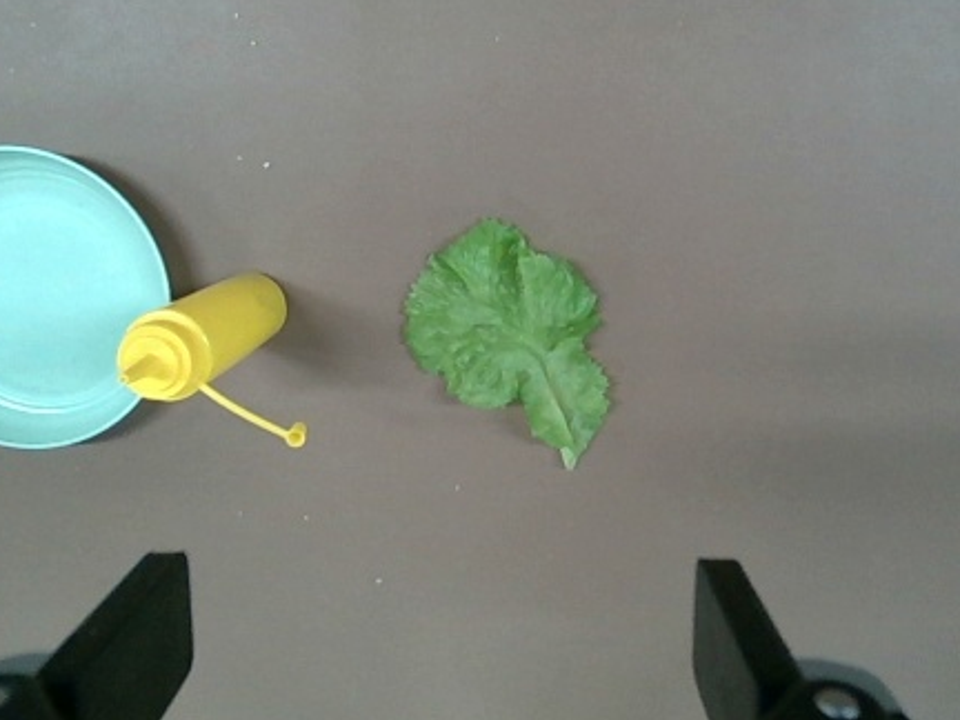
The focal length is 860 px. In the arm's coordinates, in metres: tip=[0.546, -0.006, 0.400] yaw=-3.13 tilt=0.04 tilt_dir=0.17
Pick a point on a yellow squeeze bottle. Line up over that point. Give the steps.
Yellow squeeze bottle: pixel (187, 341)
Where the gripper would land: (509, 284)
Offset right in the picture ≈ -0.154 m
Offset up in the picture ≈ -0.006 m
Picture right, in the arm's axes = (cos(yaw), sin(yaw)) = (cos(-3.13), sin(-3.13)) = (-1.000, -0.012)
Picture up, in the arm's axes = (-sin(yaw), cos(yaw)) = (0.012, -1.000)
Move = offset right × picture right + offset up × picture up = -0.154 × (-1.000, -0.012) + (-0.006) × (0.012, -1.000) = (0.154, 0.008) m
New position = tip + move = (0.546, -0.006) + (0.154, 0.008) = (0.700, 0.002) m
Length of the move = √(0.154² + 0.008²) = 0.154 m
Lined up to begin with (within 0.02 m)? 0.154 ≥ 0.02, so no
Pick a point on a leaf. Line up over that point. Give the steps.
Leaf: pixel (498, 316)
Where the gripper would land: (509, 284)
Offset right in the picture ≈ -0.007 m
Offset up in the picture ≈ -0.020 m
Picture right, in the arm's axes = (cos(yaw), sin(yaw)) = (cos(-3.13), sin(-3.13)) = (-1.000, -0.012)
Picture up, in the arm's axes = (-sin(yaw), cos(yaw)) = (0.012, -1.000)
Move = offset right × picture right + offset up × picture up = -0.007 × (-1.000, -0.012) + (-0.020) × (0.012, -1.000) = (0.007, 0.020) m
New position = tip + move = (0.546, -0.006) + (0.007, 0.020) = (0.553, 0.014) m
Length of the move = √(0.007² + 0.020²) = 0.021 m
Lined up to begin with (within 0.02 m)? 0.021 ≥ 0.02, so no
